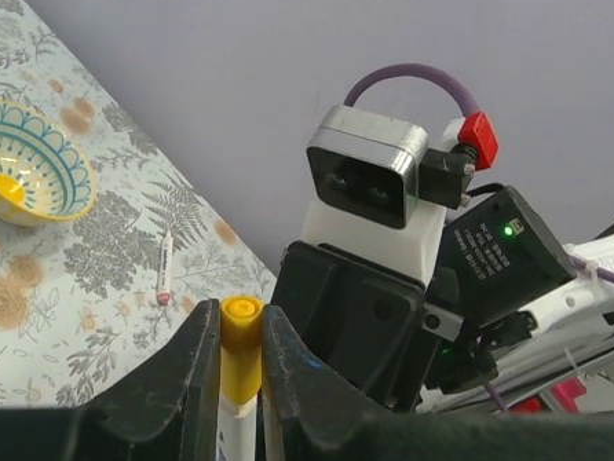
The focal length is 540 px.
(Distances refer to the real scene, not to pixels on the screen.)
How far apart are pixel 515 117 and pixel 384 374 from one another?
0.56 m

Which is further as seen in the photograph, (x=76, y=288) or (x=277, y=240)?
(x=277, y=240)

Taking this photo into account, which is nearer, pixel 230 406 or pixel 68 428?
pixel 68 428

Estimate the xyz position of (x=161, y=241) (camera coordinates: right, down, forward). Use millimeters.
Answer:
(-165, 12, 599)

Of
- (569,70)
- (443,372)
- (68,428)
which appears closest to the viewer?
(68,428)

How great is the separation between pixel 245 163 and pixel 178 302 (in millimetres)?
265

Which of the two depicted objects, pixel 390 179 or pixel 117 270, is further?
pixel 117 270

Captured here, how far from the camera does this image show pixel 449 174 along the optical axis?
203 millimetres

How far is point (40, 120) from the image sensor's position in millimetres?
465

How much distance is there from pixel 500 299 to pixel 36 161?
407mm

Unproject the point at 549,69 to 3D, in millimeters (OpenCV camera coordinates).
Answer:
(278, -185, 661)

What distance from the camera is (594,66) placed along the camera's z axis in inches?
25.64

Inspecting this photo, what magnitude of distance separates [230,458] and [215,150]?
0.63 meters

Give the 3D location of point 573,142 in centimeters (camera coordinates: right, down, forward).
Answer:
(31.7, -10.5, 68.7)

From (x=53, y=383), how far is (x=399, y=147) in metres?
0.32

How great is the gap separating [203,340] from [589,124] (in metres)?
0.68

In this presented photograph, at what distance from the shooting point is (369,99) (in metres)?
0.71

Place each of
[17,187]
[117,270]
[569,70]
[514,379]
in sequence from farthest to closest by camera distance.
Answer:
[514,379] > [569,70] > [117,270] > [17,187]

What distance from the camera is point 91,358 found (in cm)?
42.4

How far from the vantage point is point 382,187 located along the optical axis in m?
0.21

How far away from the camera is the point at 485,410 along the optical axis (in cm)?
78.8

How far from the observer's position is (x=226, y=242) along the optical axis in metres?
0.71

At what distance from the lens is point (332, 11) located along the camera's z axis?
67.3cm
